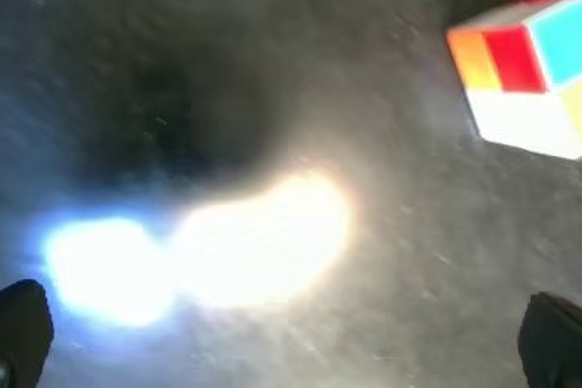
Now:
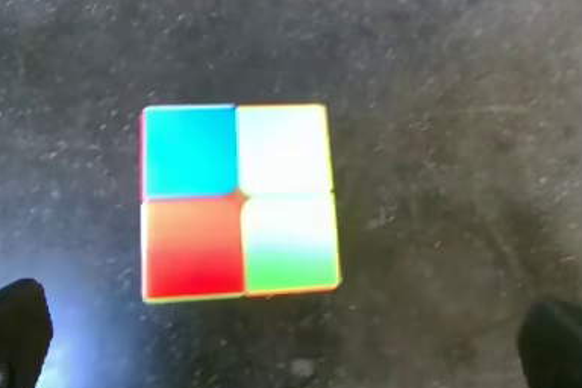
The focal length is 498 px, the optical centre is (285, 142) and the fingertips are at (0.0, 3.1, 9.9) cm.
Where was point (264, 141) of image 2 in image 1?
out of view
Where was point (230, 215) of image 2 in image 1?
out of view
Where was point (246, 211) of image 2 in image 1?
out of view
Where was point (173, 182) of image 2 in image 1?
[565, 71]
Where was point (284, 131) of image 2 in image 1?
out of view
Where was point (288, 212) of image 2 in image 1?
out of view
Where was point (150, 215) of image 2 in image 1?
[563, 103]
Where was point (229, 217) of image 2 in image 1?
out of view
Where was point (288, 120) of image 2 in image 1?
out of view
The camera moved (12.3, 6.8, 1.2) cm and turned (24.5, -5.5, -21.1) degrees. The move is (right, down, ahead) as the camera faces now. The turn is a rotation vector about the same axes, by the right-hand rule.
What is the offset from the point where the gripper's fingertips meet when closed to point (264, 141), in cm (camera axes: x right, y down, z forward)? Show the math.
In image 1: out of view, so can't triangulate
Estimated depth: about 13.3 cm
Right of the camera = (x - centre x) * depth / focal length = (264 - 285) * 13.3 / 498 = -0.6 cm
Down from the camera = (y - centre y) * depth / focal length = (141 - 142) * 13.3 / 498 = 0.0 cm
From the fingertips = (right, down, depth) - fingertips = (-0.6, 0.0, 13.3) - (0.0, 3.1, 9.9) = (-0.6, -3.1, 3.4) cm
Would closing now pinch that exact spot? no
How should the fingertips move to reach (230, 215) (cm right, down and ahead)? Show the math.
In image 1: out of view, so can't triangulate
Estimated depth: about 12.7 cm
Right of the camera = (x - centre x) * depth / focal length = (230 - 285) * 12.7 / 498 = -1.4 cm
Down from the camera = (y - centre y) * depth / focal length = (215 - 142) * 12.7 / 498 = 1.9 cm
From the fingertips = (right, down, depth) - fingertips = (-1.4, 1.9, 12.7) - (0.0, 3.1, 9.9) = (-1.4, -1.2, 2.8) cm
Would closing now pinch that exact spot? no
